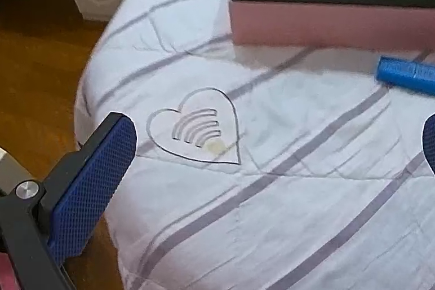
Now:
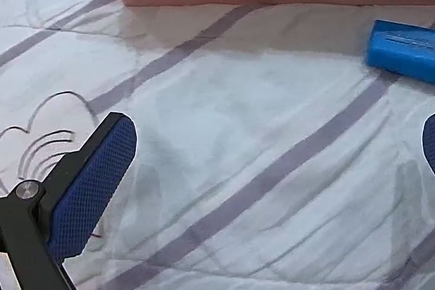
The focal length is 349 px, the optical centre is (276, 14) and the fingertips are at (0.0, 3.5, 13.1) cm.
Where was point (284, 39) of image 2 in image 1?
[334, 65]
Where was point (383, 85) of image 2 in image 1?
[386, 89]
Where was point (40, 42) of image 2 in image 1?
[176, 61]
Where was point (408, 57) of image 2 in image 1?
[399, 75]
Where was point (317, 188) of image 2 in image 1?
[356, 133]
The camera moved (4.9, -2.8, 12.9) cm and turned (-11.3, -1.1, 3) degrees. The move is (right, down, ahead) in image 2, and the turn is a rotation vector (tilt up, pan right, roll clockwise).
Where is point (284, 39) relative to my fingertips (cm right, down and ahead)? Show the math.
Match in image 1: (334, 65)
Lens distortion: small
Corrected for the turn = (334, 65) rotated by (11.3, 1.1, -3) degrees = (341, -7)
Parallax in x = 341 - 284 = 57 px
Pixels from centre = 341 - 276 = 65 px
Depth = (focal length · move right - pixels from centre · move ahead) / parallax = (349 · 4.9 - 65 · 12.9) / 57 = (1710.1 - 838.5) / 57 = 871.6 / 57 = 15.3 cm
Right of the camera = (x - centre x) · depth / focal length = (284 - 276) · 15.3 / 349 = 0.4 cm
Down from the camera = (y - centre y) · depth / focal length = (39 - 14) · 15.3 / 349 = 1.1 cm
From the fingertips = (right, down, depth) - fingertips = (0.4, 1.1, 15.3) - (0.0, 3.5, 13.1) = (0.4, -2.4, 2.2) cm
Between the fingers? no
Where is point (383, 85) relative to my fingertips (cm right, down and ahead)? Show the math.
Match in image 1: (386, 89)
Lens distortion: small
Corrected for the turn = (386, 89) rotated by (11.3, 1.1, -3) degrees = (393, 13)
Parallax in y = 13 - 85 = -72 px
Pixels from centre = 13 - 14 = -1 px
Depth = (focal length · move down - pixels from centre · move ahead) / parallax = (349 · (-2.8) - (-1) · 12.9) / (-72) = (-977.2 - (-12.9)) / (-72) = -964.3 / (-72) = 13.4 cm
Right of the camera ≈ 4.3 cm
Down from the camera ≈ 2.9 cm
From the fingertips = (right, down, depth) - fingertips = (4.3, 2.9, 13.4) - (0.0, 3.5, 13.1) = (4.3, -0.6, 0.3) cm
Between the fingers? maybe
